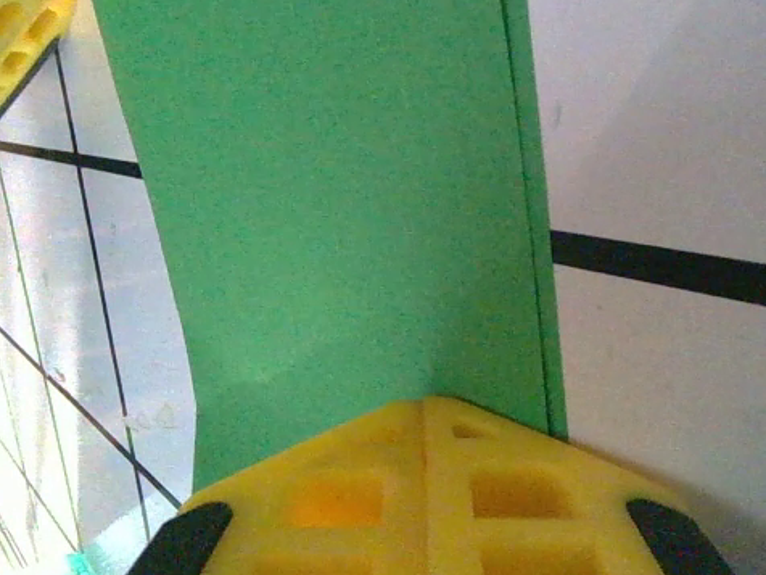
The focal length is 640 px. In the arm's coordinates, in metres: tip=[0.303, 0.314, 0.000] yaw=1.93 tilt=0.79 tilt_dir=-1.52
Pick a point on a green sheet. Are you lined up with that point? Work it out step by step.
Green sheet: pixel (300, 4)
Where the gripper would land if it went straight down: (425, 434)
Error right in the image ~ -0.013 m
Error up in the image ~ 0.062 m
Image right, in the arm's axes = (cos(yaw), sin(yaw)) = (cos(1.93), sin(1.93)) = (-0.352, 0.936)
Image up, in the arm's axes = (-sin(yaw), cos(yaw)) = (-0.936, -0.352)
Move = error right * image right + error up * image up = -0.013 * (-0.352, 0.936) + 0.062 * (-0.936, -0.352) = (-0.053, -0.034) m
Target = tip + move = (0.303, 0.314) + (-0.053, -0.034) = (0.250, 0.280) m
Length of the move = sqrt((-0.053)**2 + (-0.034)**2) = 0.063 m
Lined up (within 0.02 m)? 0.063 >= 0.02, so no
